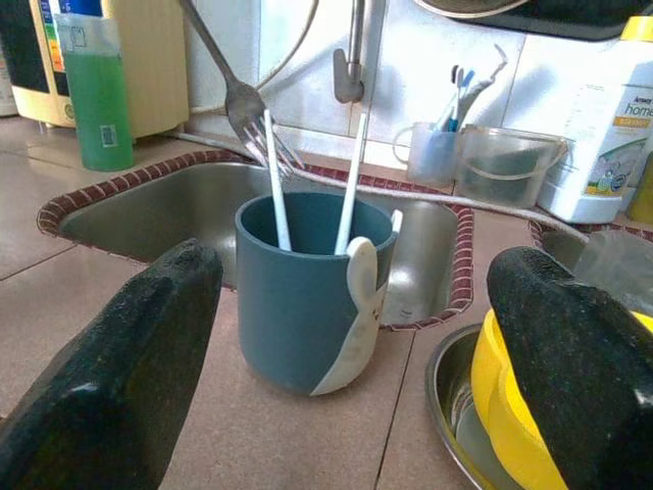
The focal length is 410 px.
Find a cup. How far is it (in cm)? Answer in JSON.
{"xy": [306, 292], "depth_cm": 18.6}
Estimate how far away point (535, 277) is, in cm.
8.2
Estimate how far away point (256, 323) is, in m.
0.205
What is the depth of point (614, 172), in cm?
48.3
